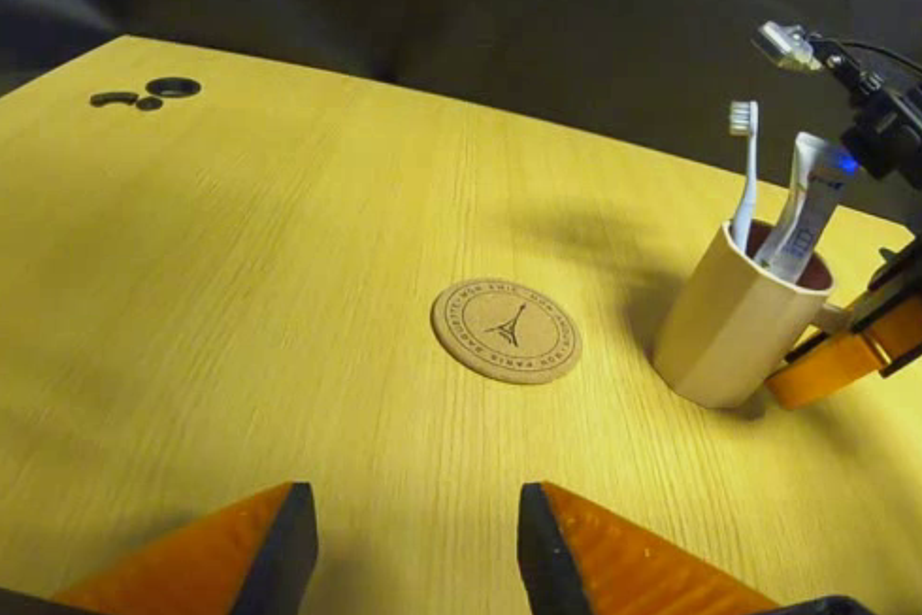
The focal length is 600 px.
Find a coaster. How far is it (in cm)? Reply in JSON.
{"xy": [508, 331], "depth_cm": 33.9}
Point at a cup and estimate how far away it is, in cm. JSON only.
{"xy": [726, 319], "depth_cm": 29.5}
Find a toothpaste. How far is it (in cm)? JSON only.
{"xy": [806, 204], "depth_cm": 29.1}
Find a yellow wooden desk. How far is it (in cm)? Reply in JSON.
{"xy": [36, 366], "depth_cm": 23.3}
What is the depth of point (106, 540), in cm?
17.5
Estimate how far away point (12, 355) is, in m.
0.233
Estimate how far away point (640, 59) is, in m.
0.583
